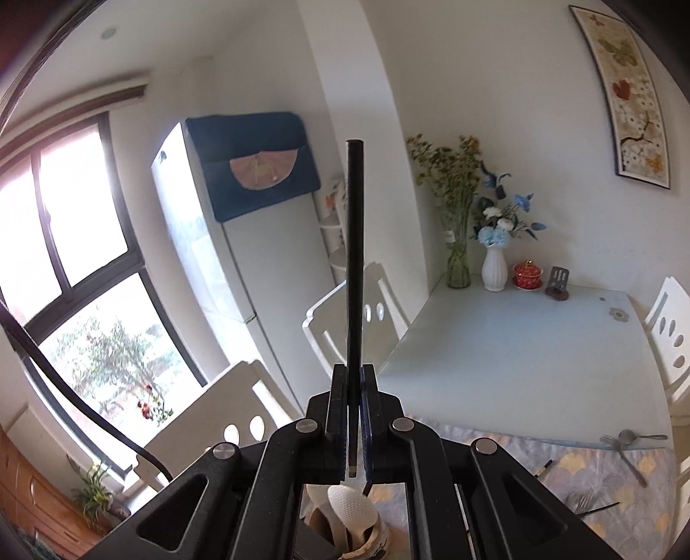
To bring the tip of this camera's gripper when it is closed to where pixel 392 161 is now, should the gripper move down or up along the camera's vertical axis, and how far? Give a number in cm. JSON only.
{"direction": "up", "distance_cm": 48.1}

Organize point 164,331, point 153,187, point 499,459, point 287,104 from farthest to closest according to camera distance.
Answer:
point 164,331
point 153,187
point 287,104
point 499,459

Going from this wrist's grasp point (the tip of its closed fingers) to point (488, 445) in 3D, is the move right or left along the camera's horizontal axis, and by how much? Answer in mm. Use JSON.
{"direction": "right", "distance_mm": 41}

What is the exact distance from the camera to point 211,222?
810mm

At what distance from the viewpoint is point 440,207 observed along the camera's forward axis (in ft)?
2.644

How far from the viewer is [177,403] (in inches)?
55.30

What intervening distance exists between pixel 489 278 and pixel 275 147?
0.954 meters

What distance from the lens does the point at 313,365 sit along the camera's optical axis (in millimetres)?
1324

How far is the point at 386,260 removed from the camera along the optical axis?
93.8 centimetres

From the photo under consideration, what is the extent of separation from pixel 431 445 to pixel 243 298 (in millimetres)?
1002

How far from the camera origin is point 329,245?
4.190 ft

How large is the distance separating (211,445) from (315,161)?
1.150m

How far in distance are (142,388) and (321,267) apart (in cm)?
133.5

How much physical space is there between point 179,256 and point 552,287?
1670 millimetres

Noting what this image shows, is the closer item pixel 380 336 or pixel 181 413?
pixel 181 413

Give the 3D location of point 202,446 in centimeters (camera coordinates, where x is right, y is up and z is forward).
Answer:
(-28.4, -27.7, 41.4)

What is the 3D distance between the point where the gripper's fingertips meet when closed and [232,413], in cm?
45.6

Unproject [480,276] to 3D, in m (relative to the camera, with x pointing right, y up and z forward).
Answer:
(0.498, 0.109, 0.896)

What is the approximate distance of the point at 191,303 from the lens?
1.347 metres

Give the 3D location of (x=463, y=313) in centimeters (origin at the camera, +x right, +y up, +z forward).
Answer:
(36.2, -2.4, 76.3)

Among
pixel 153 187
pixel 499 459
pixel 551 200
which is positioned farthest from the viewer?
pixel 153 187

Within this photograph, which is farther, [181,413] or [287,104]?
[287,104]

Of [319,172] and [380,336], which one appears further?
[319,172]

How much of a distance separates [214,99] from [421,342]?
1.772 metres

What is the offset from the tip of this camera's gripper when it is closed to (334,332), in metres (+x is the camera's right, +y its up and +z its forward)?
(-0.031, -0.033, 0.555)

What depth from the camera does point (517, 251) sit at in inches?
30.78

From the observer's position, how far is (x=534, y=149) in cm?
57.4
